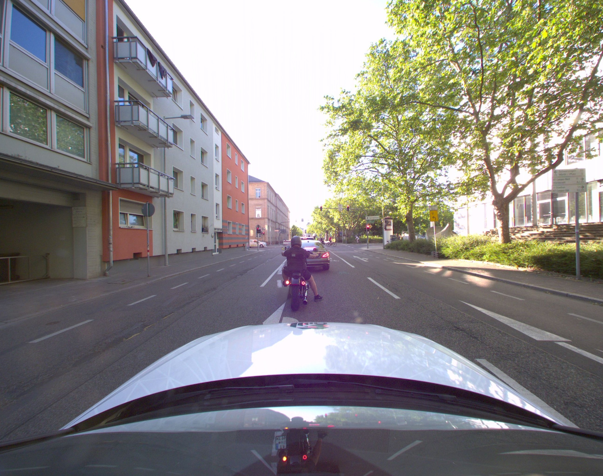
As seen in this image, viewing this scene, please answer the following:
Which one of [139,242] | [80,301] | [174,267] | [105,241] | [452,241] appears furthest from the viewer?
[452,241]

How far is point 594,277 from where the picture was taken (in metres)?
6.98

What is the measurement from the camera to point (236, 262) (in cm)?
1536

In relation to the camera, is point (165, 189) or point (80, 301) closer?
point (80, 301)

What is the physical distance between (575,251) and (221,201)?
75.9ft

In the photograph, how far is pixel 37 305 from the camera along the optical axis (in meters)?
5.78

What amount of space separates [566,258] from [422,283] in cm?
540

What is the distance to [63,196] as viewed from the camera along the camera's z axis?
8553 millimetres

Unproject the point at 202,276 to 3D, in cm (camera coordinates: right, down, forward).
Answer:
(-457, 172, 996)

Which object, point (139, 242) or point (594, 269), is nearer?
point (594, 269)

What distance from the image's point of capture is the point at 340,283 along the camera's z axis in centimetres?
752

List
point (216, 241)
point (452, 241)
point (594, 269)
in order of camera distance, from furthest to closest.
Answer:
point (216, 241) > point (452, 241) > point (594, 269)

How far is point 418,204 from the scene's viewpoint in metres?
25.5

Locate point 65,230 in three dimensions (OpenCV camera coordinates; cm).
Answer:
(-967, -23, 907)

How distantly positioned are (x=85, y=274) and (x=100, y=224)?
2.03 m

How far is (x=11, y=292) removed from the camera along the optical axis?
6.74 m

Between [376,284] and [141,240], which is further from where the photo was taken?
[141,240]

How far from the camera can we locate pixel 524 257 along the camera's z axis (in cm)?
922

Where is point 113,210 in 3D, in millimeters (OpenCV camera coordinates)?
(-8412, -1118, 9865)

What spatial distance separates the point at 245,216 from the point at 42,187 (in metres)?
22.2

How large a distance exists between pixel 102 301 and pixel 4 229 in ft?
24.3

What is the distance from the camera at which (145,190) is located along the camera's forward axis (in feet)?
34.4

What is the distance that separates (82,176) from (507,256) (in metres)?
17.1
